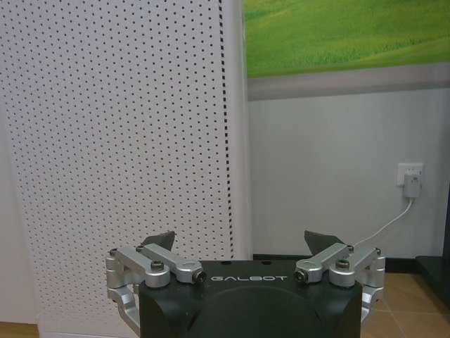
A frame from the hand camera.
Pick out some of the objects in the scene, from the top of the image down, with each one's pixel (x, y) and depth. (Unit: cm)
green grass picture: [284, 36], 99.0 cm
white perforated metal panel: [116, 112], 57.7 cm
white wall socket: [414, 168], 99.3 cm
white power adapter: [412, 185], 98.0 cm

